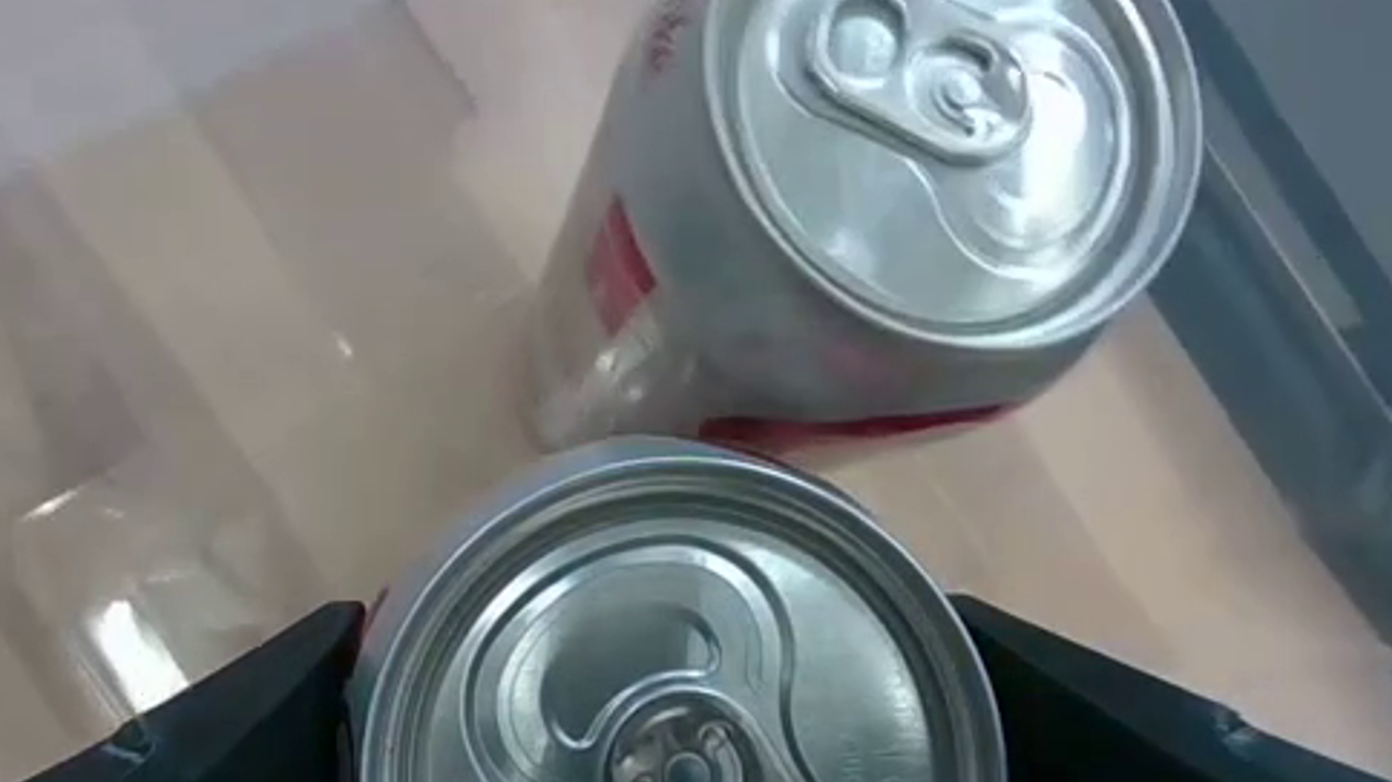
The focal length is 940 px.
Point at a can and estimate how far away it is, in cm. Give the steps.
Pixel: (677, 757)
Edge pixels: (352, 724), (996, 724)
Size in the image = 996 - 352 = 644 px
Physical size ~ 5.6 cm
Depth = focal length * physical size / size in the image = 940 * 5.6 / 644 = 8.2 cm
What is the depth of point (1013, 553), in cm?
22.8
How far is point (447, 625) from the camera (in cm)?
7.8
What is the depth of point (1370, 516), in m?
0.244
